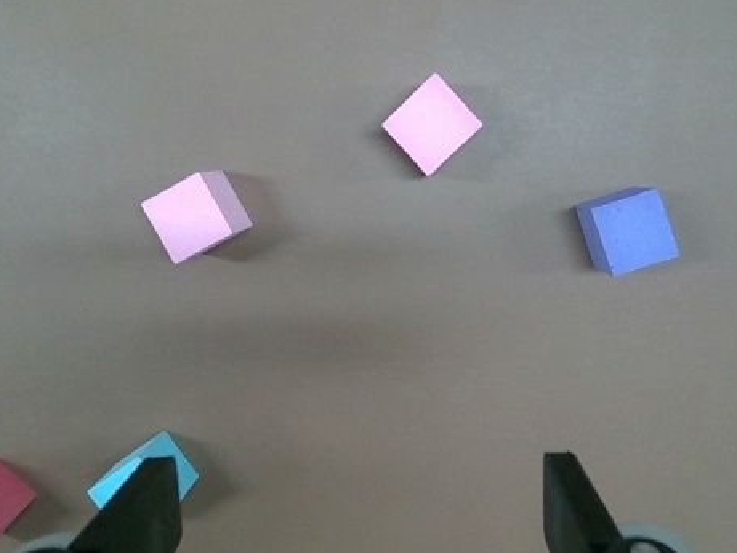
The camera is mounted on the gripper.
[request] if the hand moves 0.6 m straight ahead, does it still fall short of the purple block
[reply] No.
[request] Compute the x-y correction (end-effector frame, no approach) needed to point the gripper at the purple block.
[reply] 0.200 m right and 0.024 m up.
